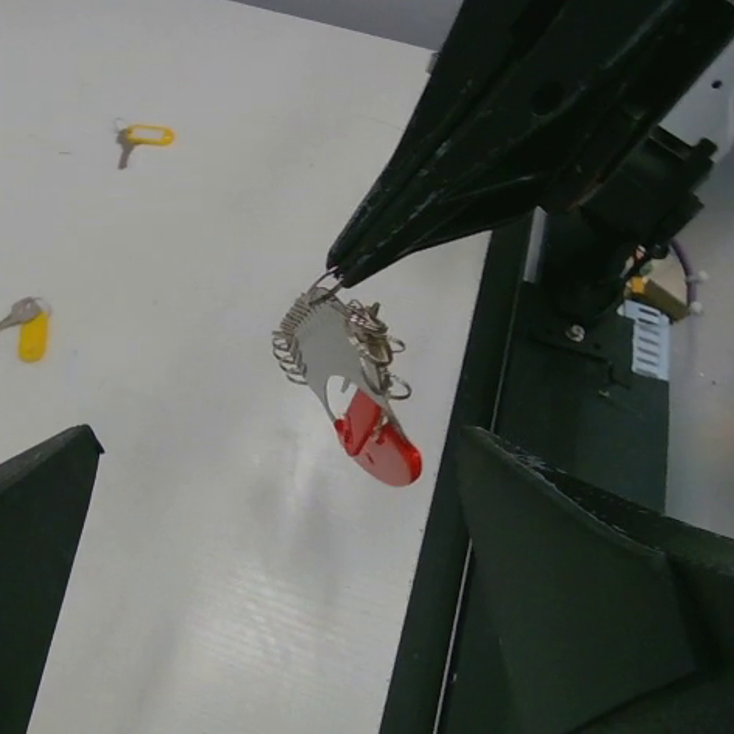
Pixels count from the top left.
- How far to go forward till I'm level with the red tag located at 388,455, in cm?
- I'd say 5.1 centimetres.
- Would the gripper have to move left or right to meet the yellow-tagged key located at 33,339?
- The answer is left.
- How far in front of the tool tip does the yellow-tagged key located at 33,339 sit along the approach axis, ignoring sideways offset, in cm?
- Around 25.0 centimetres to go.
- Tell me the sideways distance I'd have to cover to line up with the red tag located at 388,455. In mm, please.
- 46 millimetres right, more or less.
